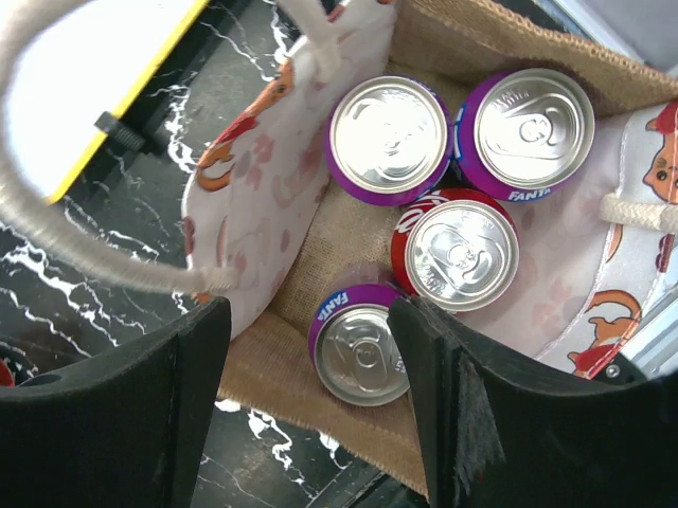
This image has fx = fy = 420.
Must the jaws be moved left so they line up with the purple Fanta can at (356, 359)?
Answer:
No
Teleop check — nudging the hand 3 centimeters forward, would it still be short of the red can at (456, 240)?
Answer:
Yes
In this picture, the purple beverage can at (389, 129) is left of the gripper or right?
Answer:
right
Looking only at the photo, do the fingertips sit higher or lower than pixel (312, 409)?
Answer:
Higher
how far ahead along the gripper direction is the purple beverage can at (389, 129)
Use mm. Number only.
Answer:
86
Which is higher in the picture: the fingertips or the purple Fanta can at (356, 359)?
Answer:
The fingertips
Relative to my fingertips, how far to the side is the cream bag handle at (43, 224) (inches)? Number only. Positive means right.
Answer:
-2.5
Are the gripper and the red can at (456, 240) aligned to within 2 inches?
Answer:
No
